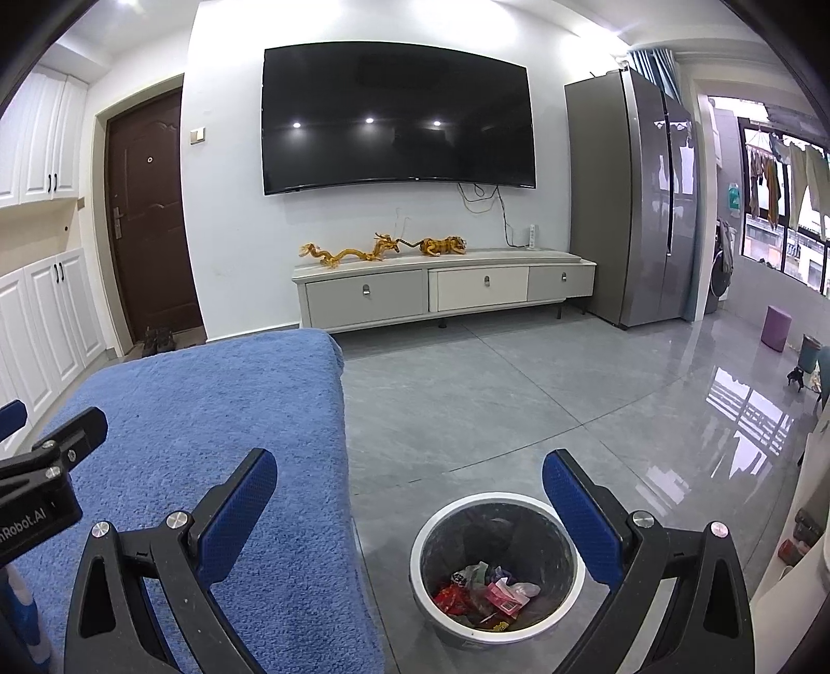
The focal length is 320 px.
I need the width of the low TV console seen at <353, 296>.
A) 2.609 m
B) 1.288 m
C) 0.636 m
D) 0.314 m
D
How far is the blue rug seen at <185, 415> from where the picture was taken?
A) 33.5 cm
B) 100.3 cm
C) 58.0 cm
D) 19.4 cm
A
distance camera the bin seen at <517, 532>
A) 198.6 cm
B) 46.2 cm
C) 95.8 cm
B
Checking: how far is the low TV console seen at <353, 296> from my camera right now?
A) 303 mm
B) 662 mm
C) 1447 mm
C
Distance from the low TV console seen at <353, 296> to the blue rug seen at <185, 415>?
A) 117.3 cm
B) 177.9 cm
A
